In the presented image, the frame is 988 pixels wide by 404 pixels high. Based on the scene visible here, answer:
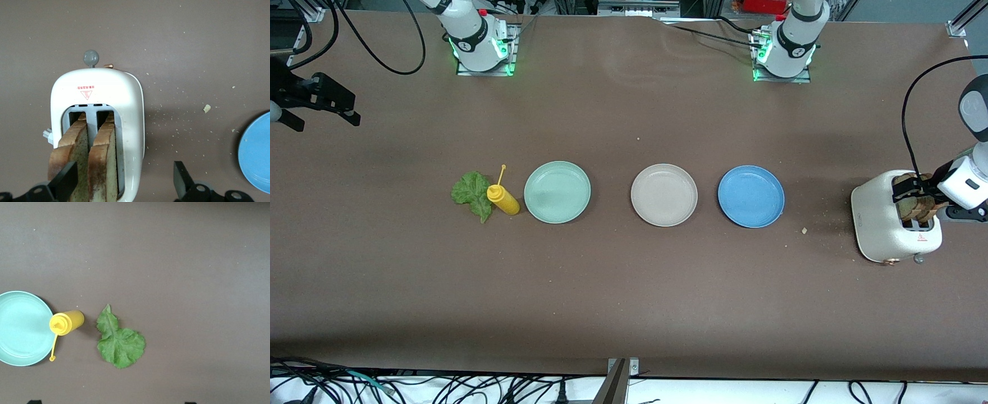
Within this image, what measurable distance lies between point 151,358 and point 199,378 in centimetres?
14.2

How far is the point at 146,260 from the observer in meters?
0.634

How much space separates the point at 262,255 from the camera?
2.073 ft

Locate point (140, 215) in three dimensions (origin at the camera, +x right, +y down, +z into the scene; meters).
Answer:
(0.014, -0.223, 0.631)

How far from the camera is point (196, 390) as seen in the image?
64.2cm

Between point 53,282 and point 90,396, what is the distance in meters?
0.329

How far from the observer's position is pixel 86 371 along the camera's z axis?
645 mm

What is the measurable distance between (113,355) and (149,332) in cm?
11.3

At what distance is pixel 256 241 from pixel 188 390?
1.411ft

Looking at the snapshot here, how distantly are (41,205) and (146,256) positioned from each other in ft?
0.989

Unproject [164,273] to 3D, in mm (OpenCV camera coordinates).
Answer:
(77, -75, 635)

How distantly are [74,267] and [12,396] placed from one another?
0.401 m

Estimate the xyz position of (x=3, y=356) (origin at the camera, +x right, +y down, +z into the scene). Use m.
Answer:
(-0.349, 0.144, 0.626)

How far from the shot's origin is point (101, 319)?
0.634m

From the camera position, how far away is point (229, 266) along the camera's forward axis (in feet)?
2.077

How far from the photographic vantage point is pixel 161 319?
0.638 m

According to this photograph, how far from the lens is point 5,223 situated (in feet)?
2.080

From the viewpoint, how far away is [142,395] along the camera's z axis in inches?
25.38
